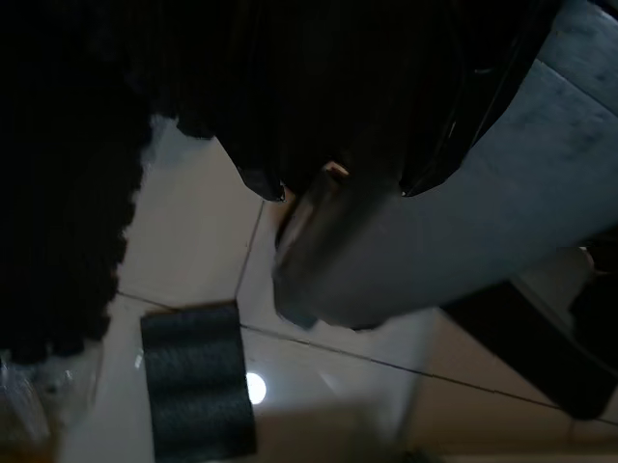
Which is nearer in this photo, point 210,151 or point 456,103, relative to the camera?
point 456,103

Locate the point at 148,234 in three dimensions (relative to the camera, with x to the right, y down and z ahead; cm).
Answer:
(-23.0, -0.6, 54.4)

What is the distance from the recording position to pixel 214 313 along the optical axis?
0.538 meters

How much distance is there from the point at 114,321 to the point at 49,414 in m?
0.132

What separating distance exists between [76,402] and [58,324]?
0.127 meters

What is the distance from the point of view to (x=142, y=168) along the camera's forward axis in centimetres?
54.7

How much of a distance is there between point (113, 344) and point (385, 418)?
15.95 inches

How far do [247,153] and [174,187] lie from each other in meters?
0.511

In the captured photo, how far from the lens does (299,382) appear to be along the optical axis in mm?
556

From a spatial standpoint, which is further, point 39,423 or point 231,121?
point 39,423

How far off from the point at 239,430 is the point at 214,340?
5.06 inches

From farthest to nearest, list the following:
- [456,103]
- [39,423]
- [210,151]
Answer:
[210,151] > [39,423] > [456,103]

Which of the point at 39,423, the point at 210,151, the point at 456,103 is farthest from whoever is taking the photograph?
the point at 210,151

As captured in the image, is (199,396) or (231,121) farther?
(199,396)

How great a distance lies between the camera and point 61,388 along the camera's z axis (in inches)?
19.02

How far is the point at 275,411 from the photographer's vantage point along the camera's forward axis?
54.7cm

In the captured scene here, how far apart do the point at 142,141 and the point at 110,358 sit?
0.997 ft

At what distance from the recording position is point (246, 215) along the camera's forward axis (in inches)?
22.36

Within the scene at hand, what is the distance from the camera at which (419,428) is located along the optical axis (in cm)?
57.5

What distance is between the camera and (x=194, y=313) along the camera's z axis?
532 mm

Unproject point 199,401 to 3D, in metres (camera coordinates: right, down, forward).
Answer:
(-0.150, 0.223, 0.521)

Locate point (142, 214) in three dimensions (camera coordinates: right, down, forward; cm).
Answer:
(-23.8, -3.5, 54.4)

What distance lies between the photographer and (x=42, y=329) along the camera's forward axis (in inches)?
16.60
